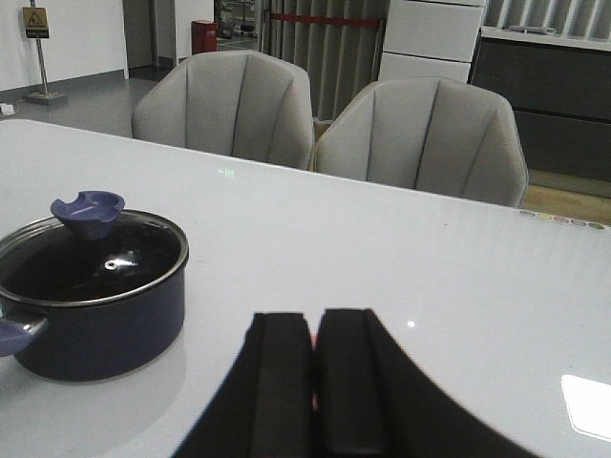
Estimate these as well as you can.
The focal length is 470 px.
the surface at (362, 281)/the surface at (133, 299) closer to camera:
the surface at (133, 299)
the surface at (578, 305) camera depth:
59.3 cm
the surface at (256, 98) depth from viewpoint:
120.2 cm
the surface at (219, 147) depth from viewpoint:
124.7 cm
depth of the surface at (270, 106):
118.1 cm
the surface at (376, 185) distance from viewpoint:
89.1 cm
